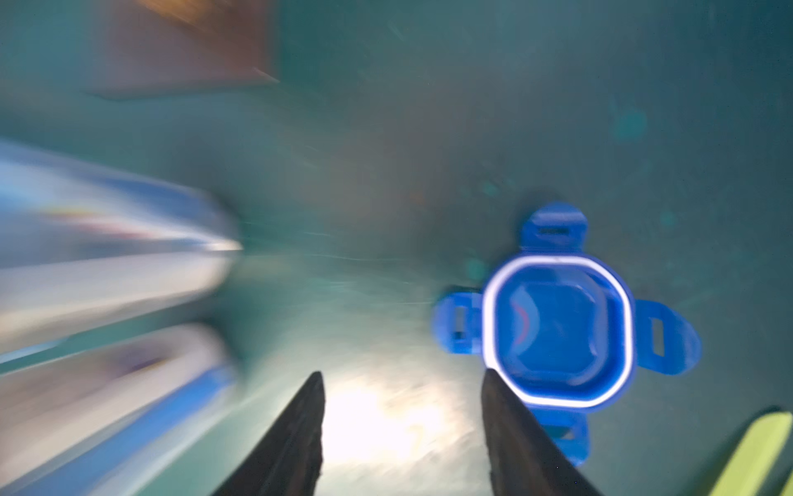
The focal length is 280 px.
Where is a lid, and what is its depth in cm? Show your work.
Location: (557, 314)
Edge pixels: (482, 331), (633, 331)
Apparent size = 633 - 482 = 151 px
True size ≈ 8.4 cm
Distance = focal length × true size / apparent size = 280 × 8.4 / 151 = 15.6 cm
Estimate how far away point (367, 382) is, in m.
0.183
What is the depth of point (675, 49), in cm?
17.1
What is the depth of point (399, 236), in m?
0.187
